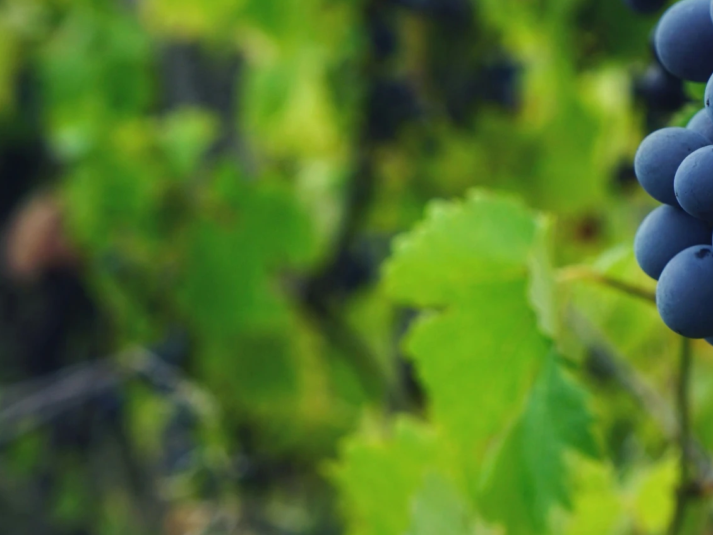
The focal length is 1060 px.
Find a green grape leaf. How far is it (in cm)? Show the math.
Pixel: (474, 311)
Edge pixels: (474, 192), (477, 465)
Apparent span = sqrt((477 - 474)^2 + (465 - 192)^2) = 273 px
Real span: about 5.9 cm
Depth = focal length * real span / apparent span = 1060 * 5.9 / 273 = 22.9 cm
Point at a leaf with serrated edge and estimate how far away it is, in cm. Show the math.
Pixel: (462, 249)
Edge pixels: (382, 283), (541, 216)
Apparent span = sqrt((541 - 382)^2 + (283 - 216)^2) = 173 px
Real span: about 3.7 cm
Depth = focal length * real span / apparent span = 1060 * 3.7 / 173 = 22.7 cm
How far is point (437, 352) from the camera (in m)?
0.23
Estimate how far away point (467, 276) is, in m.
0.23
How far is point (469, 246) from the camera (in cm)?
22.6
